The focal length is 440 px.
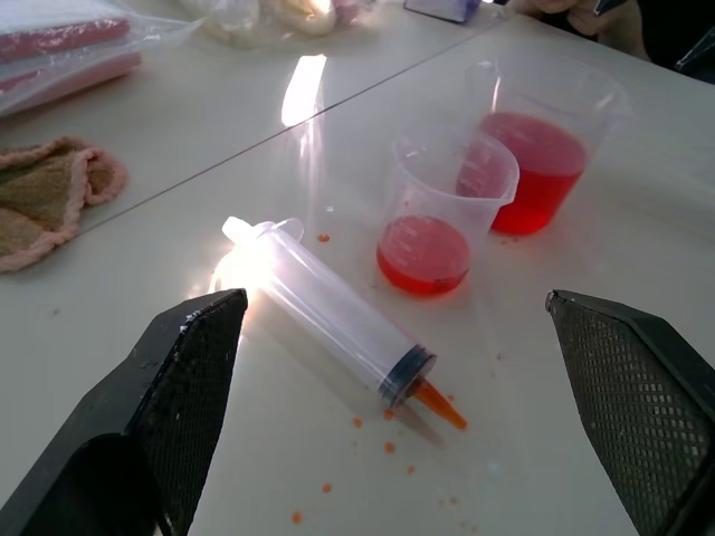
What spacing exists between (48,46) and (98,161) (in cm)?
12.0

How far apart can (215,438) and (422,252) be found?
210 millimetres

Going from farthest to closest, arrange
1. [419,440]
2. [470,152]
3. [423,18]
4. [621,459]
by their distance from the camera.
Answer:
[423,18], [470,152], [419,440], [621,459]

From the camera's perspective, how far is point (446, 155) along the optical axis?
0.29 m

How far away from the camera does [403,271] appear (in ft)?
0.94

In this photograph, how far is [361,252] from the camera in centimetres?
31.3

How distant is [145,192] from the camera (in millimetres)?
329

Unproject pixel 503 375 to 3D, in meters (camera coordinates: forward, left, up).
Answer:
(0.255, -0.084, -0.061)

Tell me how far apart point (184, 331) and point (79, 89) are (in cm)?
41.9

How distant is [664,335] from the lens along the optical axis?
0.233 feet

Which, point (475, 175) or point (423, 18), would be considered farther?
point (423, 18)

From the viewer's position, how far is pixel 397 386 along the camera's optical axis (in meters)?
0.22

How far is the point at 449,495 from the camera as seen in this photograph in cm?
20.9

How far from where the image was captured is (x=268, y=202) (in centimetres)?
33.7

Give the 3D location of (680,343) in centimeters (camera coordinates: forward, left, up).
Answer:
(7.0, -5.2, -1.2)

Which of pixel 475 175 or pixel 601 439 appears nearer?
pixel 601 439

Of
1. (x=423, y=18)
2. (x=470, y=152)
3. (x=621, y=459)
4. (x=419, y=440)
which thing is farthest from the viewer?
(x=423, y=18)

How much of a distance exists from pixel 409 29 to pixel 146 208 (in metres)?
0.48

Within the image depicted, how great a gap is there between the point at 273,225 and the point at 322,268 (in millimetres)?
44

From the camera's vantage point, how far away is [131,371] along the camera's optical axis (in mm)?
65

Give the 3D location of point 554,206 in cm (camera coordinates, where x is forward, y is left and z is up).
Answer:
(33.7, -15.1, 5.1)

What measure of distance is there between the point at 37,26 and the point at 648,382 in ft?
1.59

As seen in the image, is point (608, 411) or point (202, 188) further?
point (202, 188)
